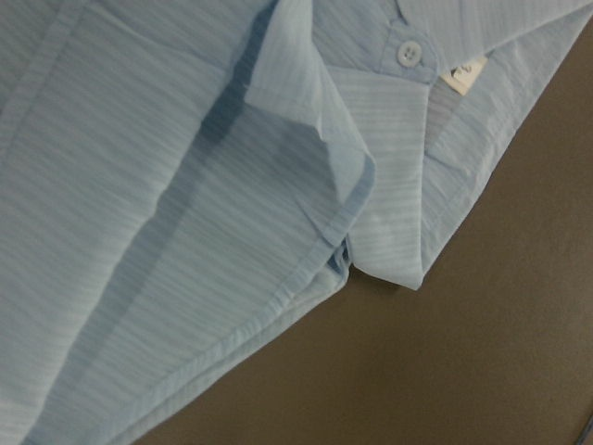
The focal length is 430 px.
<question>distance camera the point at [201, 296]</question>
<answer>197 mm.</answer>
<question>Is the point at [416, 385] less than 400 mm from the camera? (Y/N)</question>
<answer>Y.</answer>
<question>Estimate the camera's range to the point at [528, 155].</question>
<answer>250 mm.</answer>
